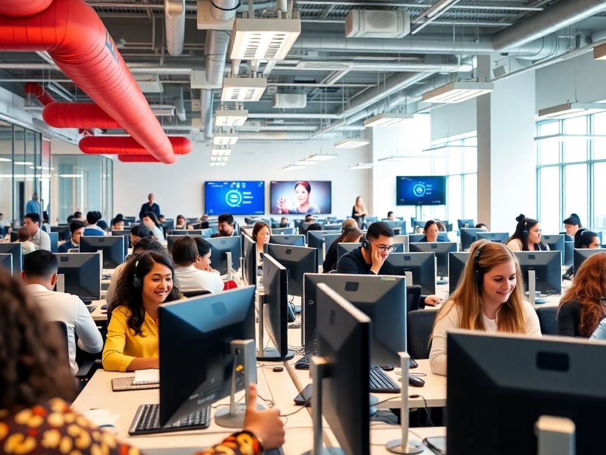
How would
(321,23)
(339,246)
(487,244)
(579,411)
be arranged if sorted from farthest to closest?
1. (321,23)
2. (339,246)
3. (487,244)
4. (579,411)

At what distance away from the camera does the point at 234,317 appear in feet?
8.11

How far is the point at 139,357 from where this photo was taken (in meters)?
3.37

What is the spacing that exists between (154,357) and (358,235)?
355 cm

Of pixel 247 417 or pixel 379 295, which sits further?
pixel 379 295

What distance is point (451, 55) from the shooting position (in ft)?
33.8

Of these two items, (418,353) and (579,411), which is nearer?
(579,411)

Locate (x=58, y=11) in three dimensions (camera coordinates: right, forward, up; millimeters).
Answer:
(-1788, 4818, 1577)

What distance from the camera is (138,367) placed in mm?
3275

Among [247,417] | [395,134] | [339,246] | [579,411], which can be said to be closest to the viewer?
[579,411]

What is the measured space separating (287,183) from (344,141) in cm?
769

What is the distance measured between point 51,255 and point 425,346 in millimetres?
2375

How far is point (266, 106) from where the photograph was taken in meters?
17.5

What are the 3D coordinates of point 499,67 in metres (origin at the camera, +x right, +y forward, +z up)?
(3.28, 10.88, 2.66)

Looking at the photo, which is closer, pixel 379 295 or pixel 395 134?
pixel 379 295

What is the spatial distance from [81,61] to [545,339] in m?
4.97

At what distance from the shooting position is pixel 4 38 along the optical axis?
487cm

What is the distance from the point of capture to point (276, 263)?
129 inches

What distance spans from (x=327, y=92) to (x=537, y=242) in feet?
31.4

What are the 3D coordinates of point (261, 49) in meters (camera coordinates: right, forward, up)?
(-0.32, 5.04, 1.37)

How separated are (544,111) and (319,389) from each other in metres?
8.03

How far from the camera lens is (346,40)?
891cm

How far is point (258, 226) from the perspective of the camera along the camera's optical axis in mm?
7586
